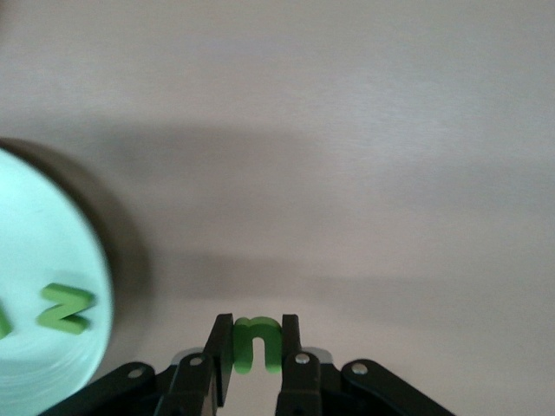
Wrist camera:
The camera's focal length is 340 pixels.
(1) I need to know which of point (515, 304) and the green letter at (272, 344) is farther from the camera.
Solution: point (515, 304)
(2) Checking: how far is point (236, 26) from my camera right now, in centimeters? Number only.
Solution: 19.7
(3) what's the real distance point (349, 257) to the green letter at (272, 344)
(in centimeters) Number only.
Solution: 9.9
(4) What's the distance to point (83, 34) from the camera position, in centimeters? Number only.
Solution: 19.8
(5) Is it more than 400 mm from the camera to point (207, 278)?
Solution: no
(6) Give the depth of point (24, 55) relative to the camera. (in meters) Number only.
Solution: 0.201
